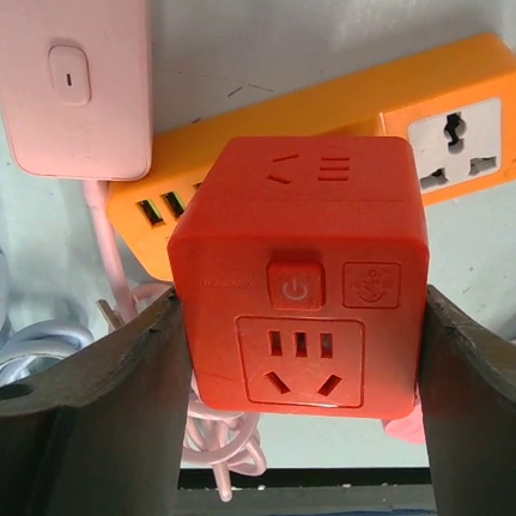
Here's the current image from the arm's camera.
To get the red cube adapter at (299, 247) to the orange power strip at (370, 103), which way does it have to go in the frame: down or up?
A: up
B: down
A
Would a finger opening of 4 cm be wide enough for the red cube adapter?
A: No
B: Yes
A
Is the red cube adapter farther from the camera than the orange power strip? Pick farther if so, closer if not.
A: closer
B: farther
A
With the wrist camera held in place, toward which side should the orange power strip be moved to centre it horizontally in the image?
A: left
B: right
A
